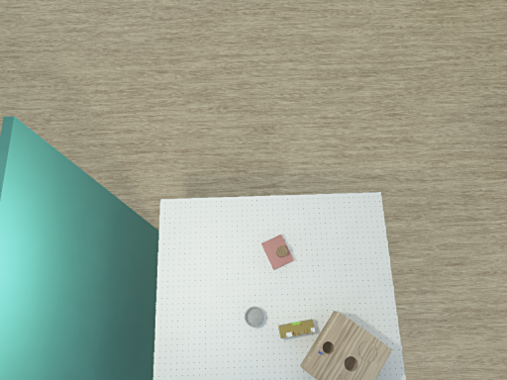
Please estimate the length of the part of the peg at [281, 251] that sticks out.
2 cm

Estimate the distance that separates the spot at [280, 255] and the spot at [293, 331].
22 cm

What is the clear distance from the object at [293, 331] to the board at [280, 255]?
16 cm

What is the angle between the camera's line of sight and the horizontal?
73 deg

